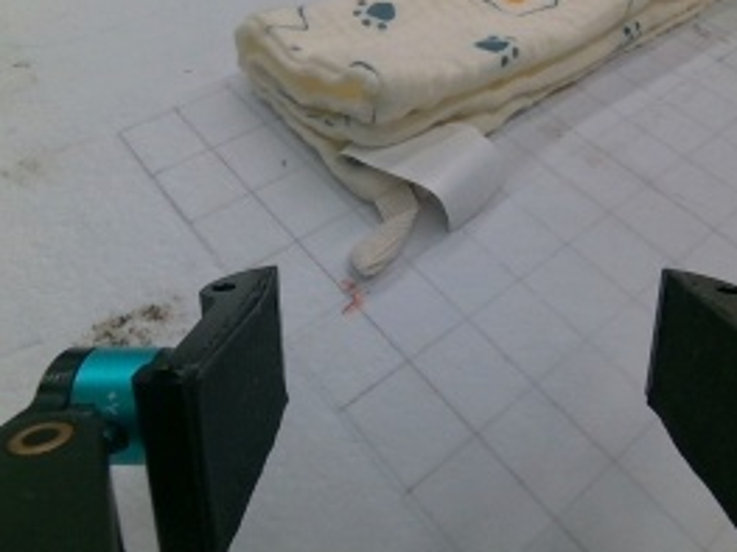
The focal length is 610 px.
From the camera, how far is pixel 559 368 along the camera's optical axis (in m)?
0.148

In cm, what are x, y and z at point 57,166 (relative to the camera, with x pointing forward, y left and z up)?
(18.9, 9.3, 3.3)

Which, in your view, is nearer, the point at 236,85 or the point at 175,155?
the point at 175,155

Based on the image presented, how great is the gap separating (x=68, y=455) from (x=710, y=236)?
6.85 inches

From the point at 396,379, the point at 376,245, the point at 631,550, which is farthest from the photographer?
the point at 376,245

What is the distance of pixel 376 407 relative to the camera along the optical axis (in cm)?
14.2

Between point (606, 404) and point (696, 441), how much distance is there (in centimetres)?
5.7

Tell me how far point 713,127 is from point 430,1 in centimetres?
10.8

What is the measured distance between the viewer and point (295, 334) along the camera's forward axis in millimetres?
154

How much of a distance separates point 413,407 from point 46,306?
0.316ft

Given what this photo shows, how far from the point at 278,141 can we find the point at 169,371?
0.451ft

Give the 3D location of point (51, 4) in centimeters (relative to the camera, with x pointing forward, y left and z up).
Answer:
(24.3, 12.2, 10.5)

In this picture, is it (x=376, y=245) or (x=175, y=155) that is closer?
(x=376, y=245)

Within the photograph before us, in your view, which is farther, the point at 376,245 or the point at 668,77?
the point at 668,77

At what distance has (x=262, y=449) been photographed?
88mm

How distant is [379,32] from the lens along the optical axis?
0.197 meters

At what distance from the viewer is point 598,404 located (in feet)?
0.465

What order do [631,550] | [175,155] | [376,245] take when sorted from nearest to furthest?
[631,550] < [376,245] < [175,155]

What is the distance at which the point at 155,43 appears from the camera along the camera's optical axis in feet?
0.748

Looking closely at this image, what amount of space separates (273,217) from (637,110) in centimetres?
13.2

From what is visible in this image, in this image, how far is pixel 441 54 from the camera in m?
0.180

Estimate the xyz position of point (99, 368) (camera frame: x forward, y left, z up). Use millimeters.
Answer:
(81, 34, -12)

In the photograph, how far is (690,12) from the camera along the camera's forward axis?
24.1 cm
